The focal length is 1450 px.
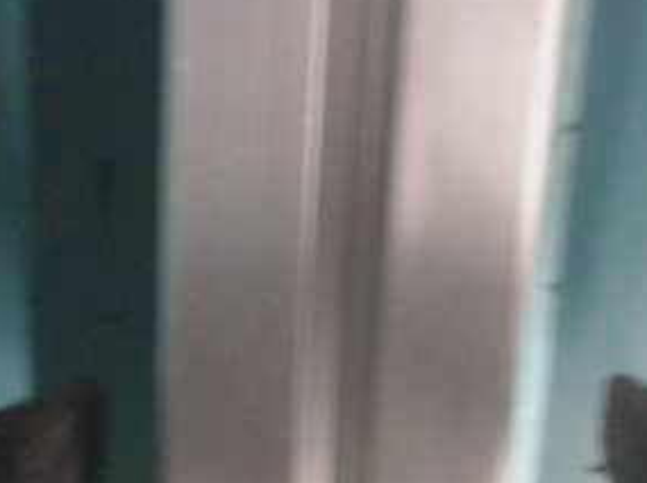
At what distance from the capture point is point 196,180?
159 mm

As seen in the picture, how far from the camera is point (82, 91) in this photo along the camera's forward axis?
0.572 feet

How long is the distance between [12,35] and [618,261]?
7.9 cm

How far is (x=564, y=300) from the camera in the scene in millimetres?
181

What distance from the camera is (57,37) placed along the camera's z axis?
17.3 cm

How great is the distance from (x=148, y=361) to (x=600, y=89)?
0.07 m

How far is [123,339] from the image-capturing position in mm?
182

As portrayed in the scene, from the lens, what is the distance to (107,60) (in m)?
0.17

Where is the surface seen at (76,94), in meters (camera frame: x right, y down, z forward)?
(-0.029, -0.018, 0.174)

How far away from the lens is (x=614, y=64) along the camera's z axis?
174mm

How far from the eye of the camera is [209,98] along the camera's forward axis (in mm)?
158

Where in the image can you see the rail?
[346,304]

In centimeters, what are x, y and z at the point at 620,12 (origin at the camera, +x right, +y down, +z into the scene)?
(3.5, -2.7, 17.2)
